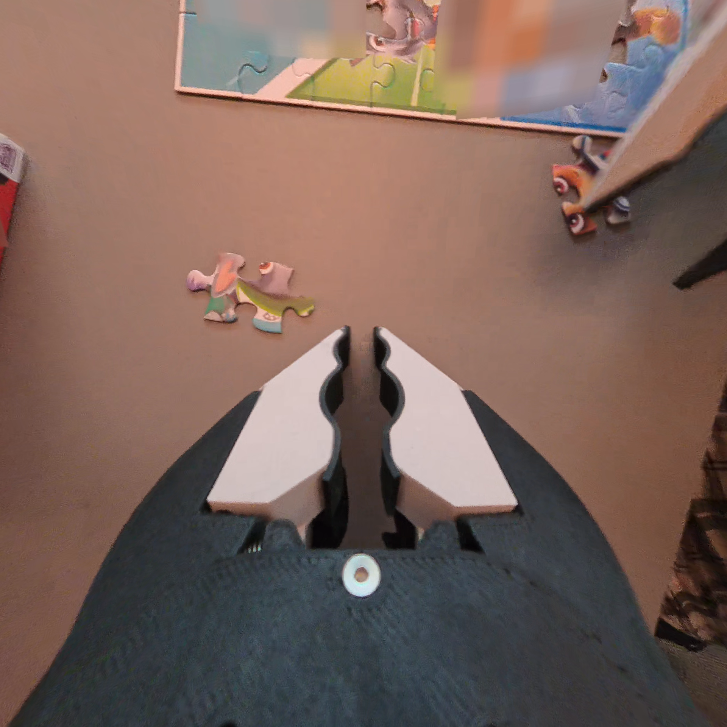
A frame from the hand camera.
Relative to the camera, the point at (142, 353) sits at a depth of 5.9 inches.
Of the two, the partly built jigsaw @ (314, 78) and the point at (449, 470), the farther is the partly built jigsaw @ (314, 78).
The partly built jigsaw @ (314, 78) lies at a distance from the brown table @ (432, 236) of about 3.9 inches.
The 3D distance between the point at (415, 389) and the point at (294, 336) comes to 3.2 inches.
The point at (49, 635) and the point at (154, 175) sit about 9.1 inches from each other.
